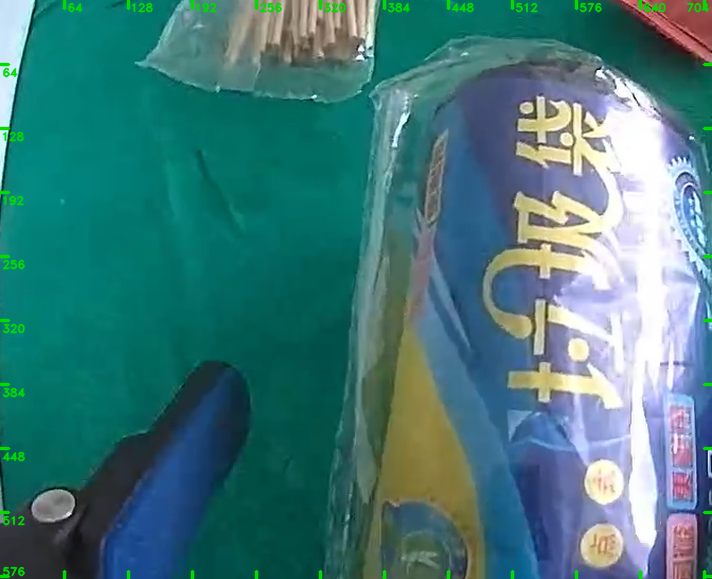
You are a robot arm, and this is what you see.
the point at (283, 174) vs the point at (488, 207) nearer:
The point at (488, 207)
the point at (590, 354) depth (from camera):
8 centimetres
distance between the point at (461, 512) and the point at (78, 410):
13 centimetres
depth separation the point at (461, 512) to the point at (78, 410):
9 centimetres
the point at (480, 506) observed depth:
8 centimetres
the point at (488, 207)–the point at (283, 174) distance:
10 centimetres
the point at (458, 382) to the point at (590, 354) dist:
2 centimetres
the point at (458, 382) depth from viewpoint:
9 centimetres
